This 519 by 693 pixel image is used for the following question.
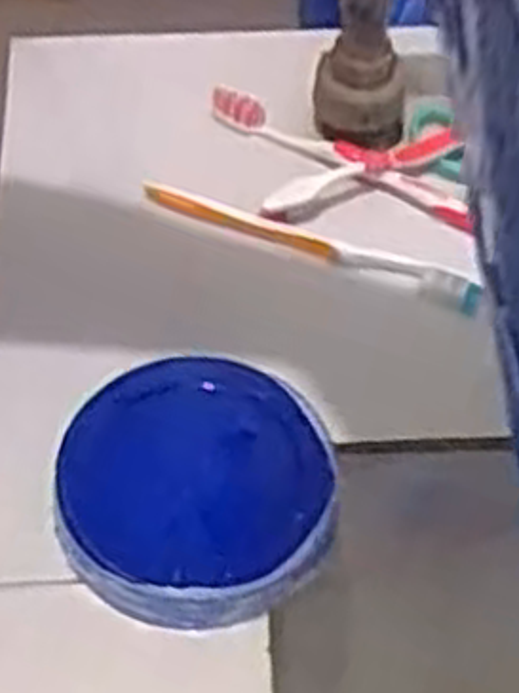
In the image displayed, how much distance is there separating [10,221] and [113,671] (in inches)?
9.53

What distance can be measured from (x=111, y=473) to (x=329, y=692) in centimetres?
43.1

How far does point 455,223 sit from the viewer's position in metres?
0.692

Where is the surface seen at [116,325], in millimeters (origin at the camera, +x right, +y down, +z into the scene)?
(-68, -10, 651)

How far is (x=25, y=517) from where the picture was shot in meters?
0.587

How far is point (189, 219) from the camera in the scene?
68.8cm

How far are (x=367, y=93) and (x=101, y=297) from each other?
0.163 metres

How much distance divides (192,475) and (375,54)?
231 millimetres

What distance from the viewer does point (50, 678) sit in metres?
0.549

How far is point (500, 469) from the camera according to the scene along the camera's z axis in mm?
628

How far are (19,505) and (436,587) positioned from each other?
9.29 inches

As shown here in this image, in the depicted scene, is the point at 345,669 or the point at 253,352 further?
the point at 345,669

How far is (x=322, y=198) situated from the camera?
69.7 cm

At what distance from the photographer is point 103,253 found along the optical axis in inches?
26.46

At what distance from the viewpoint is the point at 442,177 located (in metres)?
0.695

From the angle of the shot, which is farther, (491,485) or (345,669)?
(345,669)

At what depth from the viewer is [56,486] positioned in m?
0.591

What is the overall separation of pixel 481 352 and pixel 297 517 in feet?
0.445

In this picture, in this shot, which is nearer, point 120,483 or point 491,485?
point 120,483

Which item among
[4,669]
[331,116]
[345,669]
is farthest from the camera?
[345,669]

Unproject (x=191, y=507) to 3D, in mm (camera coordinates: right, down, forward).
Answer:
(-28, 67, 562)

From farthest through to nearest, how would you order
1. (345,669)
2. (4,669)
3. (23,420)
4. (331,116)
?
1. (345,669)
2. (331,116)
3. (23,420)
4. (4,669)

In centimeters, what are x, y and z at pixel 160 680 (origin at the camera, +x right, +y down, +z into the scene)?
(-4.1, 13.9, 55.3)
